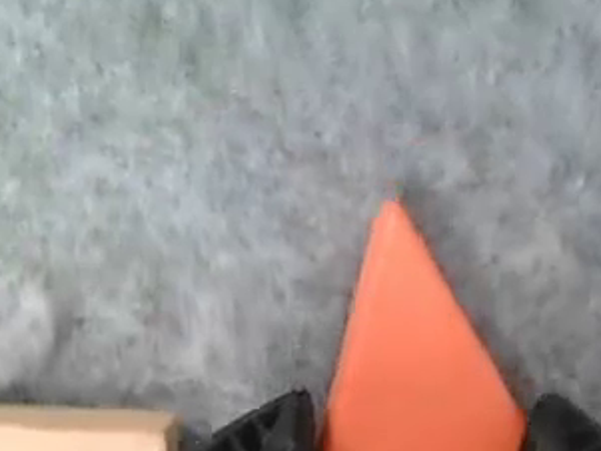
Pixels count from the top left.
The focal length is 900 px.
Does the gap between the lens and the point at (446, 96) exceed 30 centimetres? no
Does the gap between the lens and the point at (210, 6) exceed 5 centimetres? yes
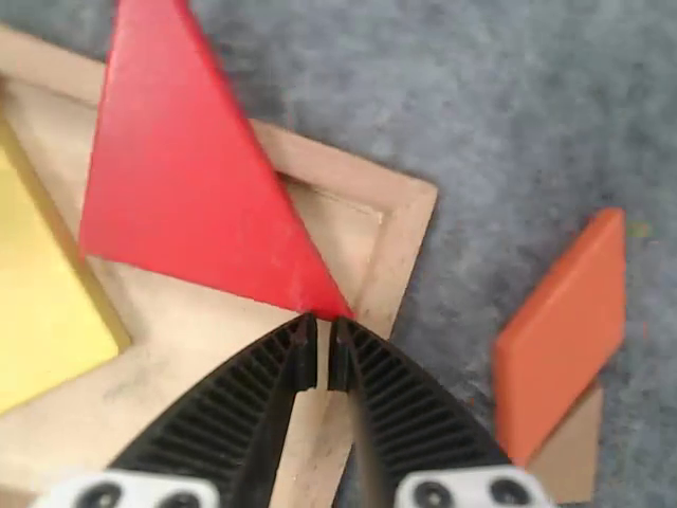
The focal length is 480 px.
Does the gap between the lens and the point at (489, 412) exceed 30 centimetres? no
Does the gap between the lens and the point at (481, 223) exceed 27 centimetres? no
